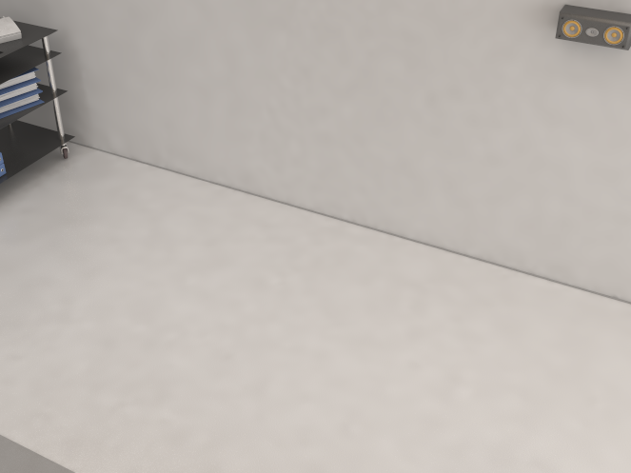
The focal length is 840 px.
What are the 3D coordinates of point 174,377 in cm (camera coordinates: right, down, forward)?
(-63, 62, 377)

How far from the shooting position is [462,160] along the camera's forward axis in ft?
13.9

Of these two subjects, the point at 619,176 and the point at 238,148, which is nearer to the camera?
the point at 619,176

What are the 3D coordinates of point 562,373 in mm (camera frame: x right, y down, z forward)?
(1088, 601, 3823)

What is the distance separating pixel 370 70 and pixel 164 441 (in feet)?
6.67

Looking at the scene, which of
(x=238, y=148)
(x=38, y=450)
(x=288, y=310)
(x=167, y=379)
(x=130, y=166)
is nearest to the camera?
(x=38, y=450)

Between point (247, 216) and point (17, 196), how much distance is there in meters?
1.42

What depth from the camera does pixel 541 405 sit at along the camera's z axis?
366 centimetres

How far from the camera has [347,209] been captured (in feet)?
15.6

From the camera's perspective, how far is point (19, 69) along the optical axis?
4785 mm

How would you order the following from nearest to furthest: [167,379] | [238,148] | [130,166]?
[167,379] → [238,148] → [130,166]

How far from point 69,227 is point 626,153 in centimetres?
293

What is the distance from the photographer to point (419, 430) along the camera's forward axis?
3538mm

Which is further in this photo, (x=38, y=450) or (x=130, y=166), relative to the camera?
(x=130, y=166)

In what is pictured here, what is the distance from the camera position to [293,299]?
422 cm

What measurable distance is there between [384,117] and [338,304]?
0.98m

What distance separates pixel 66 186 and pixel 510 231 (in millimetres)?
2636

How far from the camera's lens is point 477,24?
151 inches

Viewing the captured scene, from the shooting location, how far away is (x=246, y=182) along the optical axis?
500 centimetres

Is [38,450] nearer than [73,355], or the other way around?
[38,450]

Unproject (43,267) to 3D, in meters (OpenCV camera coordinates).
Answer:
(-1.44, 0.17, 4.41)

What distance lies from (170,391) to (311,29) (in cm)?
192

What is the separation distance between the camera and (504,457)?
11.3 feet
